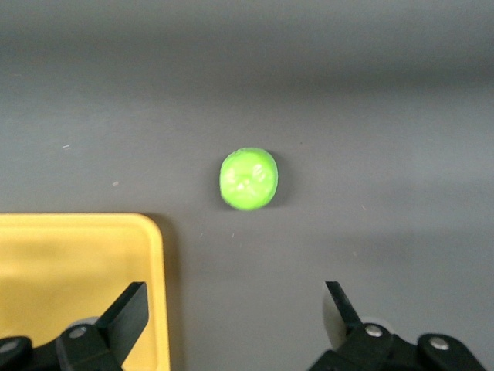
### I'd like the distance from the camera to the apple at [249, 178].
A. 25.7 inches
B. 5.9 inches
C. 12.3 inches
C

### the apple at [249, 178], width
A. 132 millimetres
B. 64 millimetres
B

